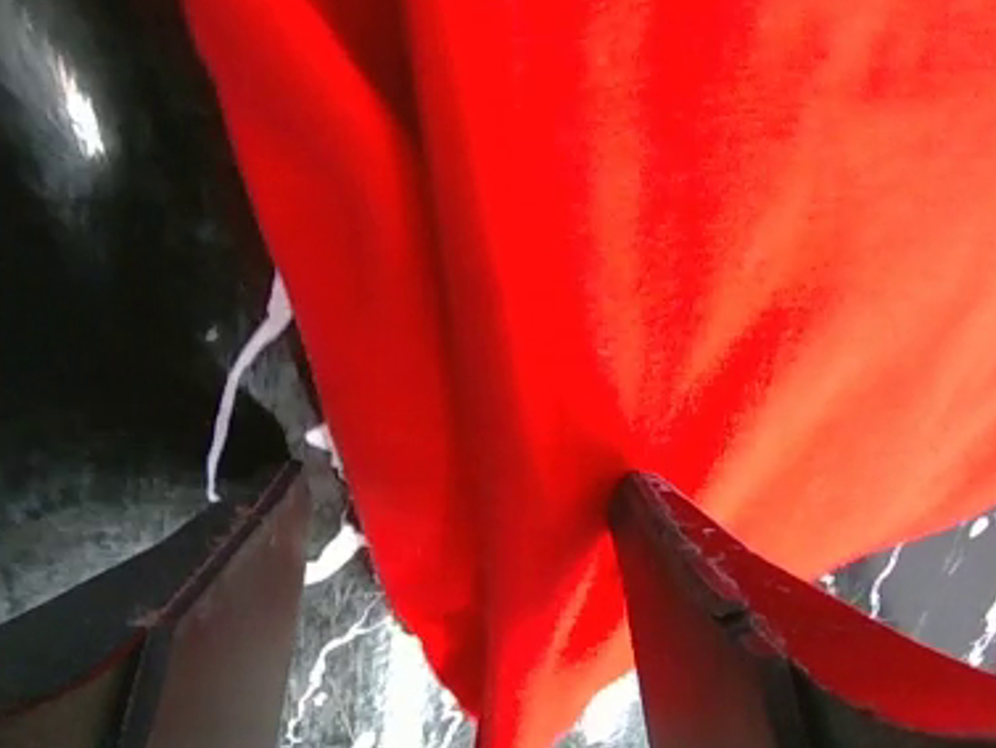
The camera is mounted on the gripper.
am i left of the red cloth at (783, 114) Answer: yes
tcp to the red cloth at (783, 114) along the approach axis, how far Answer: around 4.6 centimetres
